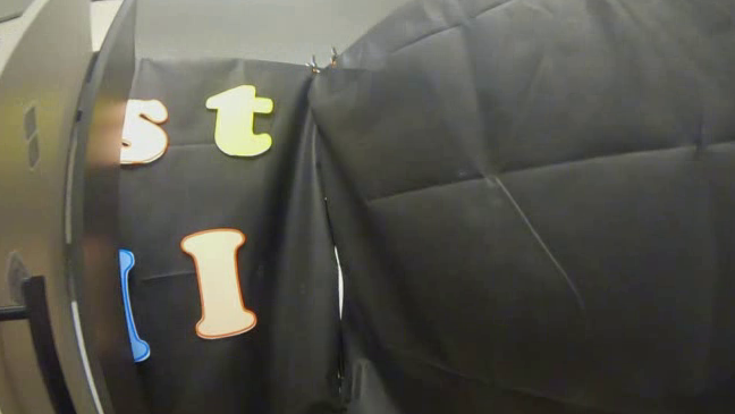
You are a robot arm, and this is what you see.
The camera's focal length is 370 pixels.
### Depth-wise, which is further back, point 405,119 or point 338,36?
point 338,36

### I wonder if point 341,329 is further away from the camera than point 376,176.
yes

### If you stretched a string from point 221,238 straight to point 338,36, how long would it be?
97.5 cm

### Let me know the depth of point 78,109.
32.4 cm

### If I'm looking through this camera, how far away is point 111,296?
43.6 cm

